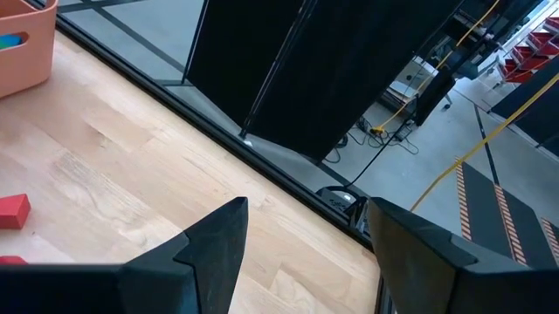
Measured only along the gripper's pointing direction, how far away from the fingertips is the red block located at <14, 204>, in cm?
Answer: 14.5cm
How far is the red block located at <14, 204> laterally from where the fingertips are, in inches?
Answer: 10.8in left
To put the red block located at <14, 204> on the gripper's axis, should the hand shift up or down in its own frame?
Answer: down
